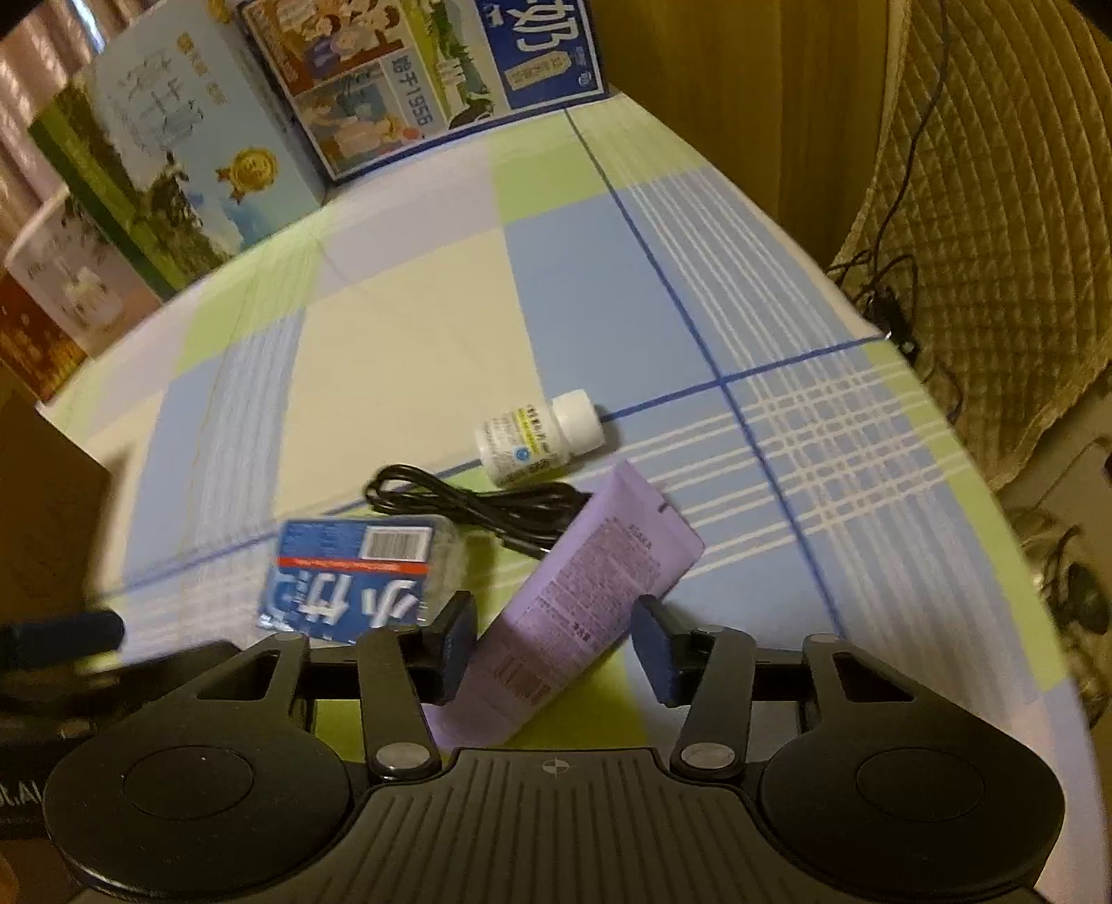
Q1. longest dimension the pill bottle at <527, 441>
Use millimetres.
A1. I'd put the pill bottle at <527, 441> at 49 millimetres.

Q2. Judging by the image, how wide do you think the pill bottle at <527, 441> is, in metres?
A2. It measures about 0.027 metres.

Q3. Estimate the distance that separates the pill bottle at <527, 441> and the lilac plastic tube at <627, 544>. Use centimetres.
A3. Roughly 5.8 centimetres.

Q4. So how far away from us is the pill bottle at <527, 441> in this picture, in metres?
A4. Looks like 0.199 metres.

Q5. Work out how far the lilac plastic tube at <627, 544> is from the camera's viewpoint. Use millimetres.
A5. Its depth is about 169 millimetres.

